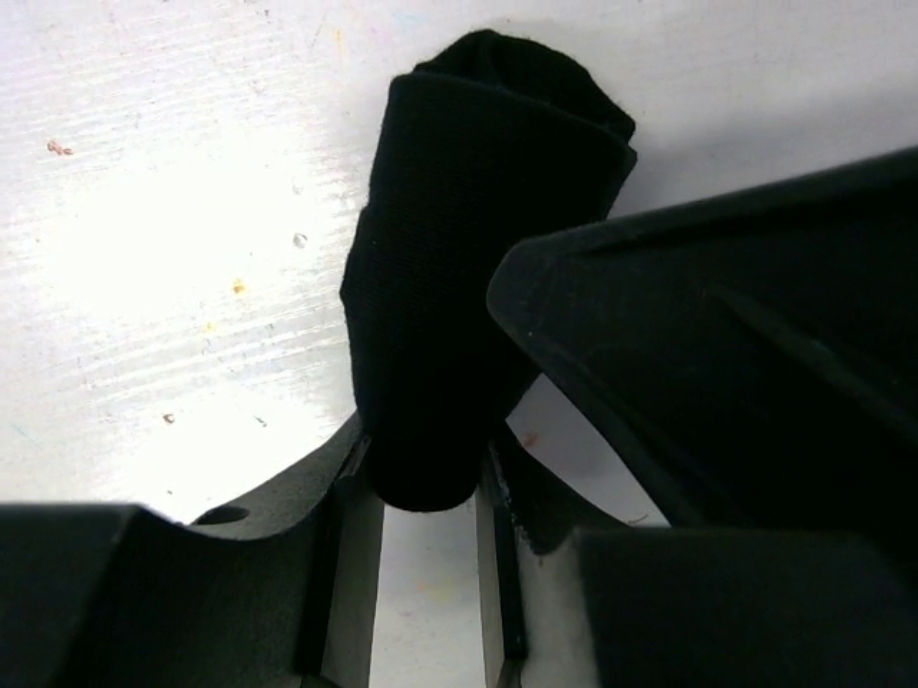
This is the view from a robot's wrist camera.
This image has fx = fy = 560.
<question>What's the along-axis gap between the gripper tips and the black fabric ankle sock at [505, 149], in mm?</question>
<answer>7</answer>
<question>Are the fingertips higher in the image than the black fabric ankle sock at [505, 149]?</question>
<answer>no</answer>
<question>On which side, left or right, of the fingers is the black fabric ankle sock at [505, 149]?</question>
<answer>right</answer>
